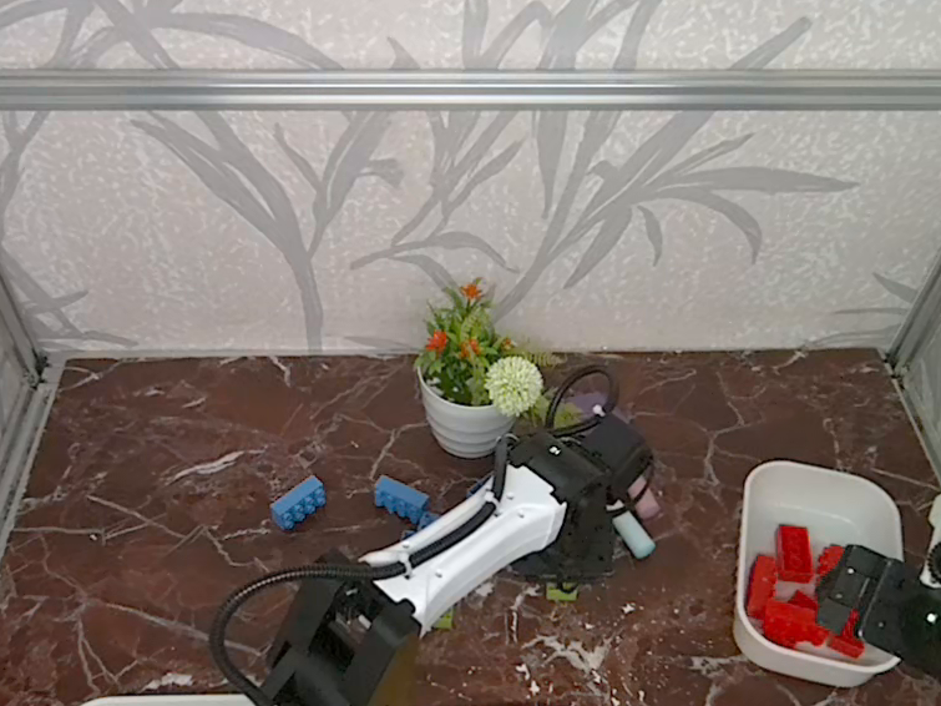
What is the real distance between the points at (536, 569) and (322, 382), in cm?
43.8
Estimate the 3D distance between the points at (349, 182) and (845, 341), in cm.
70.0
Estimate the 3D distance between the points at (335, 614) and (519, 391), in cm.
39.0
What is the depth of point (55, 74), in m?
0.95
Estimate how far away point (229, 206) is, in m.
1.09
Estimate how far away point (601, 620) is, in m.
0.99
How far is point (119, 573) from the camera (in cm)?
102.3
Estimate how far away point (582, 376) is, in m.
0.94
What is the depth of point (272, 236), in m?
1.13
